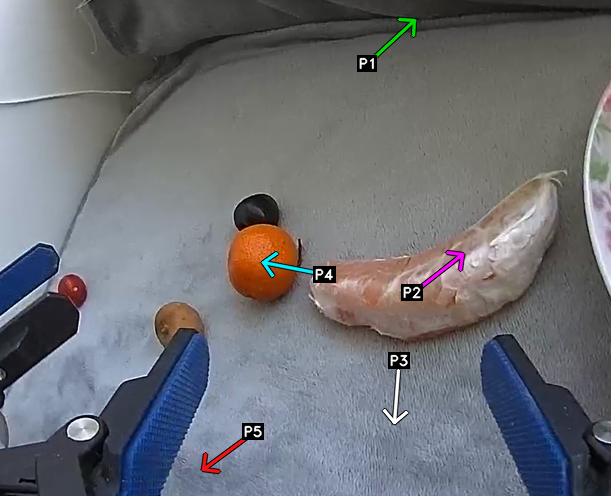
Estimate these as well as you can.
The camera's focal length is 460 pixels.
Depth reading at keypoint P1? 26.1 centimeters
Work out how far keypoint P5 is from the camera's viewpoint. 19.7 centimeters
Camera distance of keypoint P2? 15.2 centimeters
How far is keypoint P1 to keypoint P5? 28.5 centimeters
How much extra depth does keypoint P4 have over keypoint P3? 4.3 centimeters
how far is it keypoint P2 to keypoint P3 6.9 centimeters
